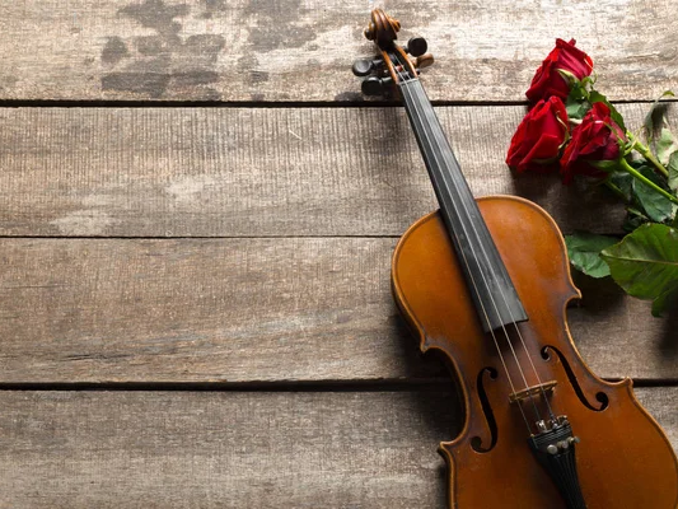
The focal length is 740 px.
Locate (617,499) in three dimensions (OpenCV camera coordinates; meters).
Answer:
(0.34, 0.30, 0.90)

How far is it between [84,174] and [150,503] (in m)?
0.50

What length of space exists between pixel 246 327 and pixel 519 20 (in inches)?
26.7

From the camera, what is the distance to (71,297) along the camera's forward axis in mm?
1089

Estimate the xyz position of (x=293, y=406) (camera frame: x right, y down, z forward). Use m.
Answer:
(-0.07, 0.22, 1.06)

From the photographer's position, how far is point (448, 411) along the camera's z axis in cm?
106

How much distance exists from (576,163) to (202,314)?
58 centimetres

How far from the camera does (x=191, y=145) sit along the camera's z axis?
1154 millimetres

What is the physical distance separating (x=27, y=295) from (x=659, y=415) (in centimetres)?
94

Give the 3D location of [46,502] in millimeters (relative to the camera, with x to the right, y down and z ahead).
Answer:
(-406, 343, 1016)

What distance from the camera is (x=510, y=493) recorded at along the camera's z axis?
0.90 m

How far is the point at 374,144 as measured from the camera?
1.16 metres

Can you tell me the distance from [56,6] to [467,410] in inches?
36.2

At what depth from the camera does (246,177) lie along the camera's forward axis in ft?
3.74

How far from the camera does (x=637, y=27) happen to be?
48.9 inches

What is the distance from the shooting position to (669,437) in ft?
3.49

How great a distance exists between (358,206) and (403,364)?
0.82 ft

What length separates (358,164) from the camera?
3.78 ft
